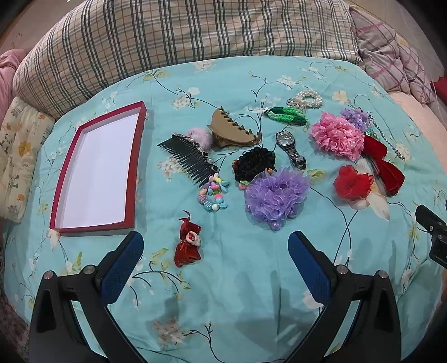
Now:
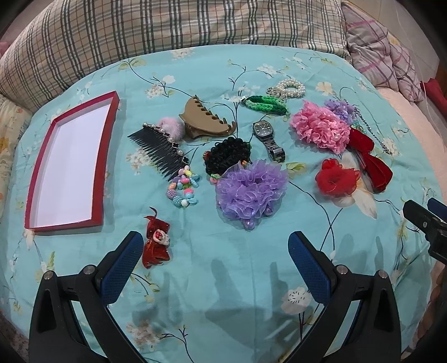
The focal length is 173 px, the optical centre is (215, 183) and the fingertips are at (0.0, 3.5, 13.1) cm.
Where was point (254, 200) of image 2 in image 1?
[280, 203]
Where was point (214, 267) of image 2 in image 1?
[243, 266]
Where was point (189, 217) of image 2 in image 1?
[219, 220]
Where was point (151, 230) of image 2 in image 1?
[184, 232]
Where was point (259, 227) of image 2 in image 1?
[284, 228]
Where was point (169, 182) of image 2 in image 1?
[200, 188]
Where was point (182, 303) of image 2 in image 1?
[210, 301]
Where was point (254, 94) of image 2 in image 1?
[275, 105]
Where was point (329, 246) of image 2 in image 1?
[346, 246]
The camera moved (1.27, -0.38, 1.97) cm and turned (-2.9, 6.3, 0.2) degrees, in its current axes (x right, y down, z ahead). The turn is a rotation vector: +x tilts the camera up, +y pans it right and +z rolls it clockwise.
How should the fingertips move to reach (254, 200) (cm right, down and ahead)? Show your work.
Match in image 1: (280, 203)
Lens distortion: small
Without the rotation = (280, 203) rotated by (2.9, -6.3, -0.2) degrees = (259, 193)
Shift in y = 193 - 200 = -7 px, too small to triangulate
Depth ≈ 17.1 cm
Right of the camera = (x - centre x) × depth / focal length = (254 - 215) × 17.1 / 173 = 3.9 cm
Down from the camera = (y - centre y) × depth / focal length = (200 - 183) × 17.1 / 173 = 1.7 cm
From the fingertips = (right, down, depth) - fingertips = (3.9, 1.7, 17.1) - (0.0, 3.5, 13.1) = (3.9, -1.8, 4.0) cm
Between the fingers? no
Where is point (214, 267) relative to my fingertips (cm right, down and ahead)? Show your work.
Match in image 1: (243, 266)
Lens distortion: small
Without the rotation = (243, 266) rotated by (2.9, -6.3, -0.2) degrees = (224, 255)
Shift in y = 255 - 267 = -12 px
Pixels from centre = 255 - 183 = 72 px
Depth = (focal length × move down - pixels from centre × move ahead) / shift = (173 × (-0.38) - 72 × 1.97) / (-12) = (-65.74 - 141.84) / (-12) = -207.58 / (-12) = 17.3 cm
Right of the camera ≈ 0.0 cm
Down from the camera ≈ 9.2 cm
From the fingertips = (right, down, depth) - fingertips = (0.0, 9.2, 17.3) - (0.0, 3.5, 13.1) = (0.0, 5.7, 4.2) cm
Between the fingers? no
